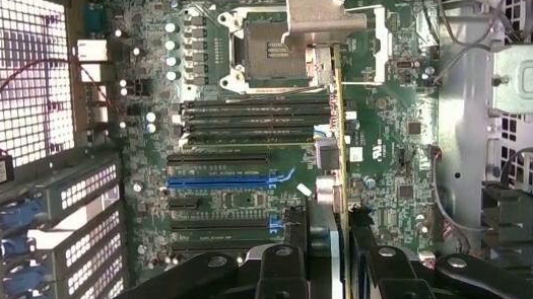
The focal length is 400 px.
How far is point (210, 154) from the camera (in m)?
0.354
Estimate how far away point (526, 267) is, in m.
0.297
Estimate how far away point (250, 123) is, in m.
0.352
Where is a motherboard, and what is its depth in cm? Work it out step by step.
Position in the image: (255, 110)
Edges: (117, 115), (436, 105)
Size in the image = sqrt((436 - 117)^2 + (115 - 105)^2) = 319 px
Real size: about 28.2 cm
Distance = focal length * real size / size in the image = 400 * 28.2 / 319 = 35.4 cm
